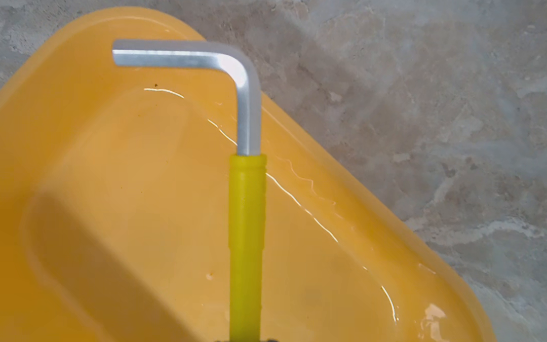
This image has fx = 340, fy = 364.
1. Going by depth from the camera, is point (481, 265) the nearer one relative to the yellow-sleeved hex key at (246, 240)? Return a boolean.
false
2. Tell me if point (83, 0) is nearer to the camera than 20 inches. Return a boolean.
true
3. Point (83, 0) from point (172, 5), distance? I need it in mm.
My estimate is 61 millimeters.
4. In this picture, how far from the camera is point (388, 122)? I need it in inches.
Close to 9.0 inches.
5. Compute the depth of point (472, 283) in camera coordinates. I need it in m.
Approximately 0.228 meters.
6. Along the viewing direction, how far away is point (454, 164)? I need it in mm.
It's 231 millimeters away.
